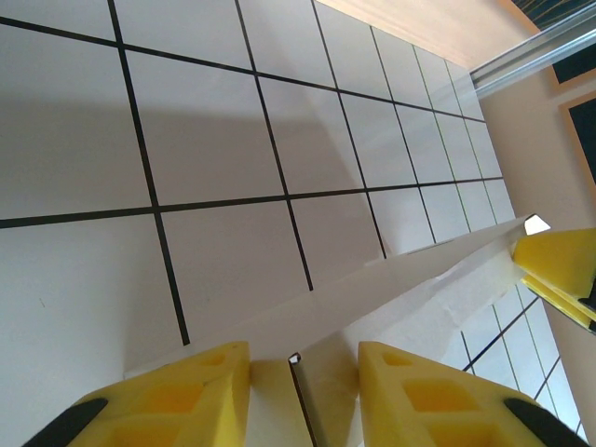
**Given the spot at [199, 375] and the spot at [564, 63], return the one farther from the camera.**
spot at [564, 63]

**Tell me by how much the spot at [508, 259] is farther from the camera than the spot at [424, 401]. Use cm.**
11.7

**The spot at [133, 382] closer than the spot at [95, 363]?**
Yep

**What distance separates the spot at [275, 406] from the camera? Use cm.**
8.7

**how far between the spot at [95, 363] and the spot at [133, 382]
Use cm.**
12.0

